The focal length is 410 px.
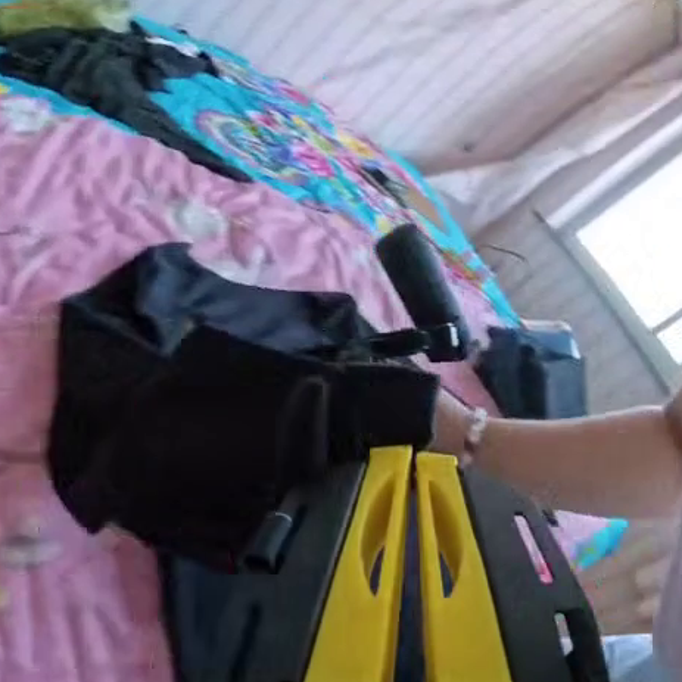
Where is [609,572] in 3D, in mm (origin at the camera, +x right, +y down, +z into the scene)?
(1752, 1463, 2028)

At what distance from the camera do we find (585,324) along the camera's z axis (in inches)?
103.58

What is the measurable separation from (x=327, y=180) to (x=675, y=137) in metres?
2.975

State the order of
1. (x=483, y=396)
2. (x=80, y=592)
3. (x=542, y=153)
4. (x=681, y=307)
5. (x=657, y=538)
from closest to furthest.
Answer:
(x=80, y=592) < (x=483, y=396) < (x=657, y=538) < (x=681, y=307) < (x=542, y=153)

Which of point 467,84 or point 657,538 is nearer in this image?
point 657,538

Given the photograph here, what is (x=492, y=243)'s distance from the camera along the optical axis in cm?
333.7

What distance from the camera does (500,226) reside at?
10.872ft

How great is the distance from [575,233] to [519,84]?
1.279 meters

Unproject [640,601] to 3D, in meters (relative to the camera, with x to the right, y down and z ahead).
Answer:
(1.849, 1.555, 1.756)

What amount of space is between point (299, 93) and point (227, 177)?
160.9 cm

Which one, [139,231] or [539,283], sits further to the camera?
[539,283]

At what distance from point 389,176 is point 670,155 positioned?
246.2 centimetres

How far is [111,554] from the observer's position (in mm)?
378

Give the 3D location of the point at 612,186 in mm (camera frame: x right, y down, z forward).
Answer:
(2085, -1389, 2847)

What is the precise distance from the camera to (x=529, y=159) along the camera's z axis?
2.963 metres

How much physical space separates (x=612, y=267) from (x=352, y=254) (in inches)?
101.47

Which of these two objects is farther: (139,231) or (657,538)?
(657,538)

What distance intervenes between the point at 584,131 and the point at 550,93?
0.403m

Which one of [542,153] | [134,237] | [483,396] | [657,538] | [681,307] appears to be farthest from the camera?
[542,153]

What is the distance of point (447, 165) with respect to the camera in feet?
10.358

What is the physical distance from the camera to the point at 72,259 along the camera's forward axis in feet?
1.997

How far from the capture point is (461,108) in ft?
9.219

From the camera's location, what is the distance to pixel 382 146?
2675mm
